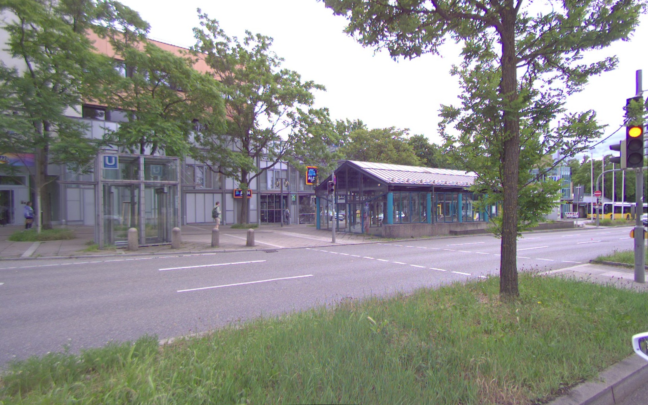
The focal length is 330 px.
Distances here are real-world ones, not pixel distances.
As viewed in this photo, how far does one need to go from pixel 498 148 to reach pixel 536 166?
53 cm

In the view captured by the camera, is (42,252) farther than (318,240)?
No

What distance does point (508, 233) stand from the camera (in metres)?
4.38

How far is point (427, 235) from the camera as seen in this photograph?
19476 millimetres

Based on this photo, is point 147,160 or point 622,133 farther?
point 147,160

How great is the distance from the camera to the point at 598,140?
4071mm

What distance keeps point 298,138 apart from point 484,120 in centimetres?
2241

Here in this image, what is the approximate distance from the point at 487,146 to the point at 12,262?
42.1ft

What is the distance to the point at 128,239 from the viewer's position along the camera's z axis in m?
12.2

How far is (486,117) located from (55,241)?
16.3m

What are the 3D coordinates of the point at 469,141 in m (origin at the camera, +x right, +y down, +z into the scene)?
(2.34, -0.99, 5.43)

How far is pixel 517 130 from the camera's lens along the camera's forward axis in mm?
4609

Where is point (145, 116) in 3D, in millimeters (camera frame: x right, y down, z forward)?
(-8148, -3828, 15012)

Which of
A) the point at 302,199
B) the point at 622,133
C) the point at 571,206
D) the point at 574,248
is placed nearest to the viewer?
the point at 622,133

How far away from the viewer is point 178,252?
12.1 metres

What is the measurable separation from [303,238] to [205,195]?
1514 cm

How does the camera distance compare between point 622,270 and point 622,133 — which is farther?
point 622,270

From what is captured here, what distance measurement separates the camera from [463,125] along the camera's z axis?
4499mm

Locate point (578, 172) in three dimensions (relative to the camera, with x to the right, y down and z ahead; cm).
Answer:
(5868, -729, 7743)

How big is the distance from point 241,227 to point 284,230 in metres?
3.42

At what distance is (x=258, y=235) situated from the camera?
58.2 ft

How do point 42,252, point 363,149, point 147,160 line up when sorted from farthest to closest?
point 363,149 > point 147,160 > point 42,252

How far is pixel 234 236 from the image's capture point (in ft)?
56.3
